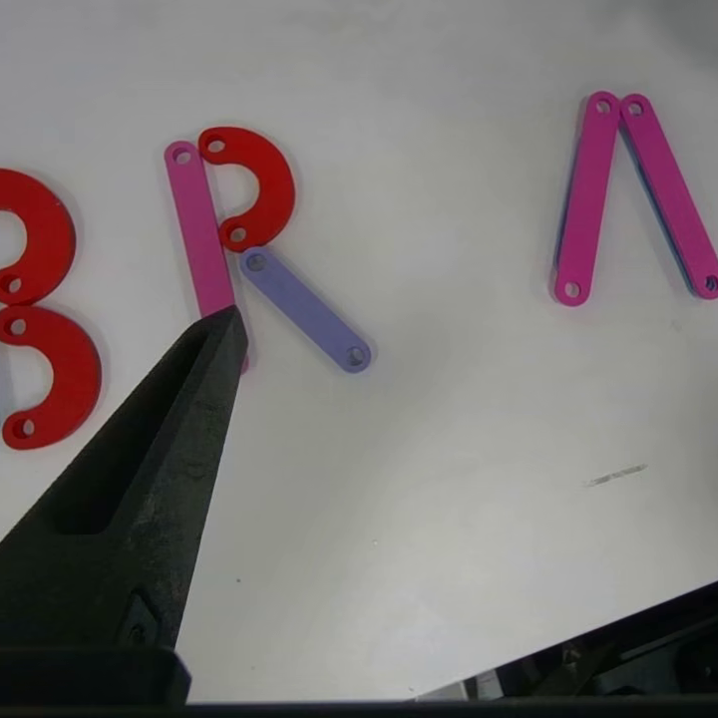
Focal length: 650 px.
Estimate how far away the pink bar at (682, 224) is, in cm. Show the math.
True size ≈ 13.2 cm
Endpoints: (628, 95), (714, 298)
Size in the image = √((714 - 628)² + (298 - 95)²) = 220 px
Depth = focal length × true size / size in the image = 650 × 13.2 / 220 = 39.0 cm
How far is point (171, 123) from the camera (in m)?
0.35
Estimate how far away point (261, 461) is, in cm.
33.1
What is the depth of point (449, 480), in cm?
34.4
